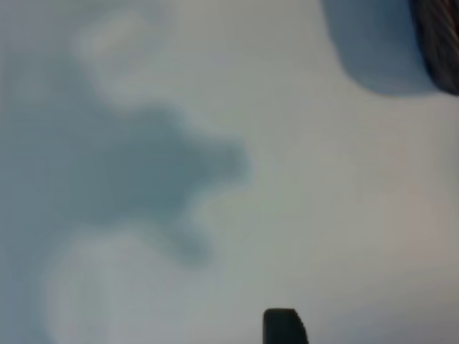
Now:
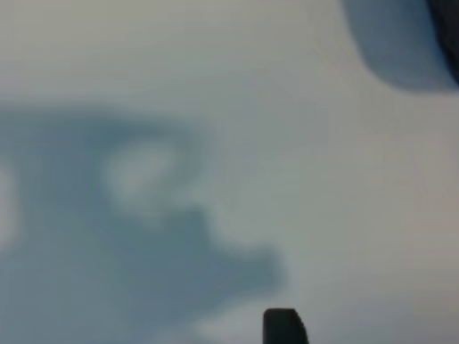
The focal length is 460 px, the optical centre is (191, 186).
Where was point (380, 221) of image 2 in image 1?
[371, 265]
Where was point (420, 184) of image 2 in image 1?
[409, 231]
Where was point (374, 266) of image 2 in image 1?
[363, 304]
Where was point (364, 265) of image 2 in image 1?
[355, 303]
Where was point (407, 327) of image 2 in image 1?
out of view
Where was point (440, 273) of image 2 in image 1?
[420, 309]
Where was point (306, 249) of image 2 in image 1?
[305, 289]
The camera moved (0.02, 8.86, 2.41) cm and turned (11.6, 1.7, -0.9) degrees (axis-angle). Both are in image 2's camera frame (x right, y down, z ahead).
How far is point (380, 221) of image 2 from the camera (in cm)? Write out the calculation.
In image 1: (371, 265)
Lens distortion: small
With the camera's turn undone = (371, 265) rotated by (-11.6, -1.7, 0.9) degrees = (363, 367)
Parallax in y = 367 - 221 = 146 px
Pixels from centre = 367 - 186 = 181 px
Depth = (focal length * move down - pixels from centre * move ahead) / parallax = (460 * 8.86 - 181 * 2.41) / 146 = (4075.6 - 436.21) / 146 = 3639.39 / 146 = 24.9 cm
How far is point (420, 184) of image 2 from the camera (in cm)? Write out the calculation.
In image 1: (409, 231)
Lens distortion: small
With the camera's turn undone = (409, 231) rotated by (-11.6, -1.7, 0.9) degrees = (400, 330)
Parallax in y = 330 - 184 = 146 px
Pixels from centre = 330 - 186 = 144 px
Depth = (focal length * move down - pixels from centre * move ahead) / parallax = (460 * 8.86 - 144 * 2.41) / 146 = (4075.6 - 347.04) / 146 = 3728.56 / 146 = 25.5 cm
